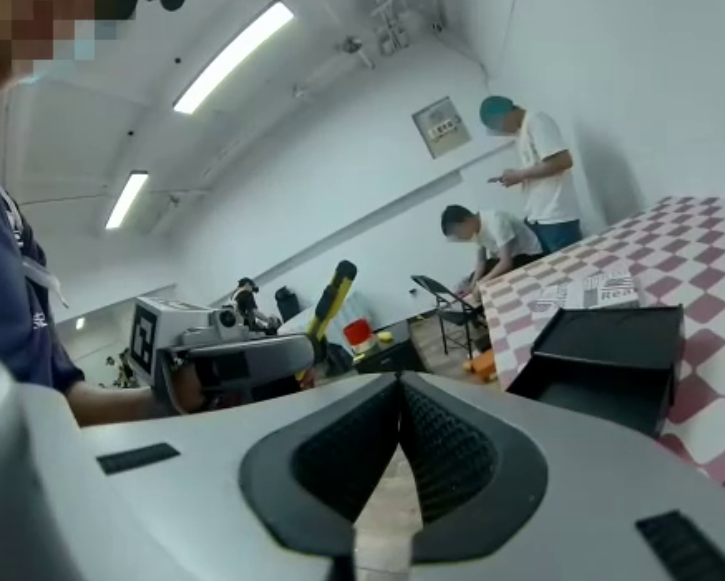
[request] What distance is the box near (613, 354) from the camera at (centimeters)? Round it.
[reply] Approx. 27 cm.
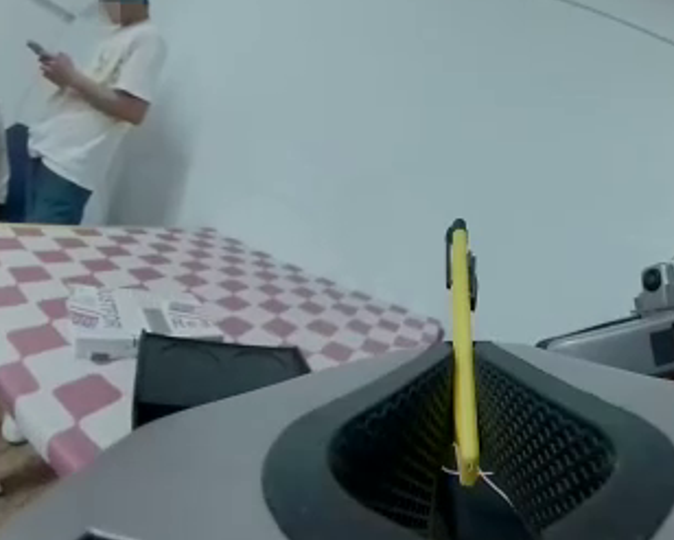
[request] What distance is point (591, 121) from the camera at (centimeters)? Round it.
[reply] Approx. 83 cm.
